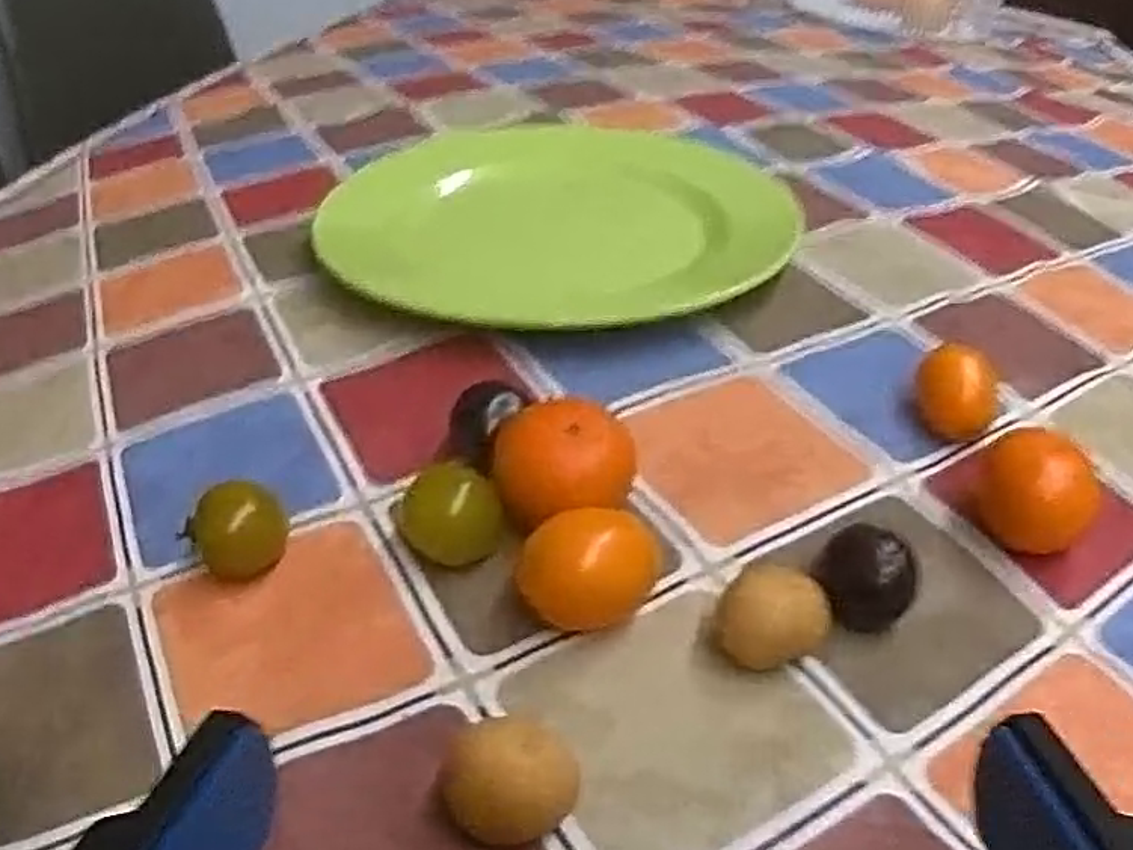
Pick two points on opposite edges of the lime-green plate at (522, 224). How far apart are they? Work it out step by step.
Physical size ≈ 21.7 cm
Edges: (313, 227), (801, 227)
Size in pixels = 801 - 313 = 488 px
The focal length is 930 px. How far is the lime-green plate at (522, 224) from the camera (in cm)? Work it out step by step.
Depth = focal length * physical size / size in pixels = 930 * 21.7 / 488 = 41.4 cm
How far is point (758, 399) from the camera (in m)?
0.33
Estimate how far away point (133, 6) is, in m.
1.02
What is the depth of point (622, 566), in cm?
23.1
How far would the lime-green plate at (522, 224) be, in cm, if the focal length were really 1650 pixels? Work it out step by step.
Depth = focal length * physical size / size in pixels = 1650 * 21.7 / 488 = 73.4 cm
